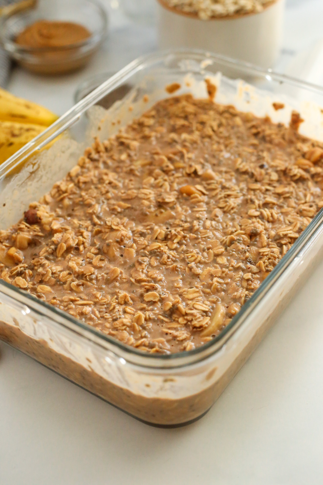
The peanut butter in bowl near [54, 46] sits 33.9 in from the camera.
